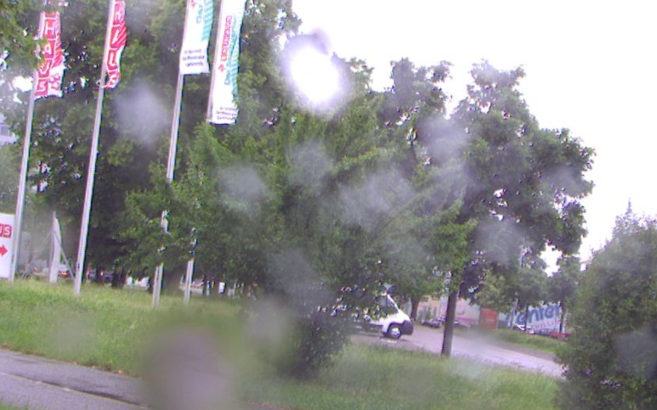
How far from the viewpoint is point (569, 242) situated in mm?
20059

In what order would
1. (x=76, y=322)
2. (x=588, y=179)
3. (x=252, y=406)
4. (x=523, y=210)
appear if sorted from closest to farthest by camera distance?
(x=252, y=406) < (x=76, y=322) < (x=523, y=210) < (x=588, y=179)

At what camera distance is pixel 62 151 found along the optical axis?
2034 inches

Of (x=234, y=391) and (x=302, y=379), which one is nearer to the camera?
(x=234, y=391)

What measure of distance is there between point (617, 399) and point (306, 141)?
530 centimetres

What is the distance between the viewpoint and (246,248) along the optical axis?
12048 mm

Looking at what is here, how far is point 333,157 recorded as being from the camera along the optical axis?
13.1 metres

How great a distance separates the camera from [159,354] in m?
14.8

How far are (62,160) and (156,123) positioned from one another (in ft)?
28.7

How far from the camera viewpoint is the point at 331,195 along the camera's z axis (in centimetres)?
1173

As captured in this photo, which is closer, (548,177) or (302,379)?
(302,379)

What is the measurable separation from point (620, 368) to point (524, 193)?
9.57 meters

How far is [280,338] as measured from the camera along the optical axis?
44.7ft

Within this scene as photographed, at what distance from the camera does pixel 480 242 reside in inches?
710

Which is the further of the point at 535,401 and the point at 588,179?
the point at 588,179

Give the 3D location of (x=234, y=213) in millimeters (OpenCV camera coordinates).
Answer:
(-1266, 125, 11496)

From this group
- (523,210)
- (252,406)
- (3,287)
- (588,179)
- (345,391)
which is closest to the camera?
(252,406)

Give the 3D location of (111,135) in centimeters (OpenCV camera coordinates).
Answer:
(-1322, -397, 5313)

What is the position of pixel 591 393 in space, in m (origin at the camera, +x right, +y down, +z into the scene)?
(3.18, 2.18, 9.85)

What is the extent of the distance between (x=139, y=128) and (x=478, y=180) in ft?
106

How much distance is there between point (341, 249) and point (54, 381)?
5.92 meters

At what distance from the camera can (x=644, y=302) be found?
29.8 feet

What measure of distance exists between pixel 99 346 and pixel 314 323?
4023 millimetres
